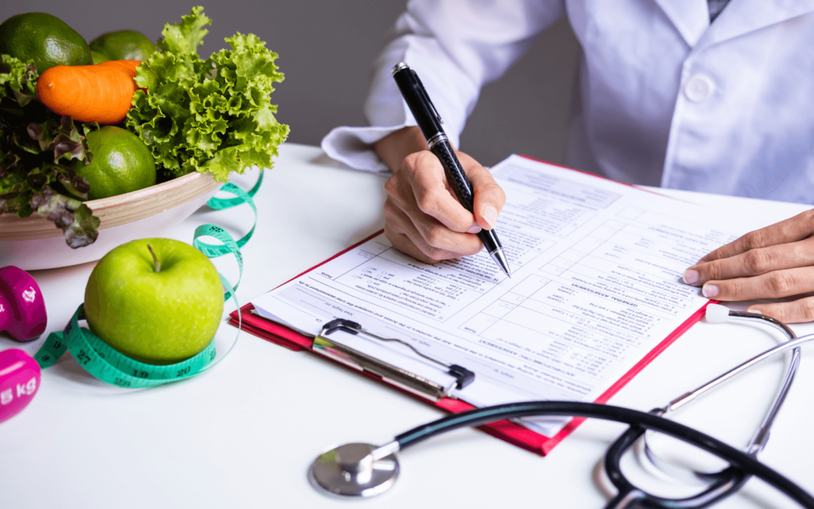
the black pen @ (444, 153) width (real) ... 1 cm.
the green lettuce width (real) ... 11 cm.
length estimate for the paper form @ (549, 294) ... 30 cm.
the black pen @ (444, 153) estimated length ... 16 cm.
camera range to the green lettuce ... 58 cm.
